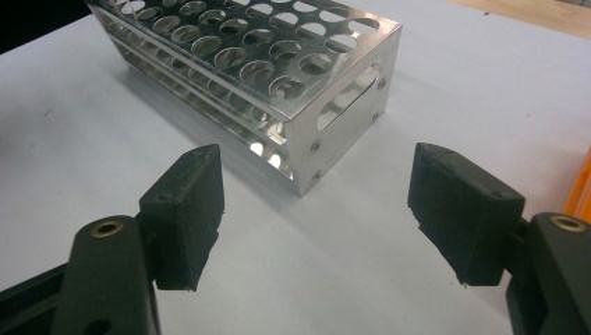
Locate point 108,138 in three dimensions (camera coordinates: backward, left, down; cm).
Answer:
(-25.4, 15.8, -2.4)

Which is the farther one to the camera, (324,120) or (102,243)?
(324,120)

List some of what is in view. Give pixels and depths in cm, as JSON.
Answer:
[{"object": "metal rack", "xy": [279, 77], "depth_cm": 16.4}]

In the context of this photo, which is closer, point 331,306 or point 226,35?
point 331,306

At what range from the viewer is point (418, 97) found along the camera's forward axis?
24.8 centimetres

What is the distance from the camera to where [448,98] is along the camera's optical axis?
0.244 m

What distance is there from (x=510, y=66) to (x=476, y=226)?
0.252m

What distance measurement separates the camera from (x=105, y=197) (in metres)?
0.220

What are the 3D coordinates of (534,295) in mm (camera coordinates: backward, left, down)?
(-62, -50, 26)

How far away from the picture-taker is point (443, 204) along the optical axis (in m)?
0.085

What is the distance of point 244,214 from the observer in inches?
7.91

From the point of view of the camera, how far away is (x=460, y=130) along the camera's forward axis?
223 mm

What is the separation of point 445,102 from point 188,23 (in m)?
0.201

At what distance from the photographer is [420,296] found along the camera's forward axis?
0.162 meters

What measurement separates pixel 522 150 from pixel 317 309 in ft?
0.577

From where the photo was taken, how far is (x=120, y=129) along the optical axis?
0.261 metres

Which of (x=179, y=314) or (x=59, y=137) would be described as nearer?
(x=179, y=314)

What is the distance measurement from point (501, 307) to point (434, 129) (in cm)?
12.4
